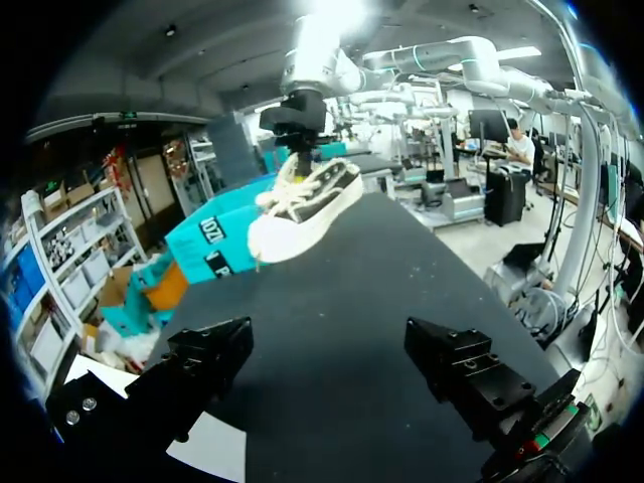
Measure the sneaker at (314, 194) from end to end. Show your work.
Actual span ≈ 19.2 cm
Opposite edges: (250, 251), (351, 163)
Span in the image = √((351 − 250)² + (251 − 163)²) = 134 px
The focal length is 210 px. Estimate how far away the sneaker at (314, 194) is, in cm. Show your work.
Distance from the camera = focal length × actual span ÷ span in the image = 210 × 19.2 ÷ 134 = 30.1 cm
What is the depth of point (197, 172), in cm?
297.2
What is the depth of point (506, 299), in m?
0.75
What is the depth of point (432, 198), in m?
2.21
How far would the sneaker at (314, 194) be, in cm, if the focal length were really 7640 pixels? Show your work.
Distance from the camera = focal length × actual span ÷ span in the image = 7640 × 19.2 ÷ 134 = 1094.7 cm
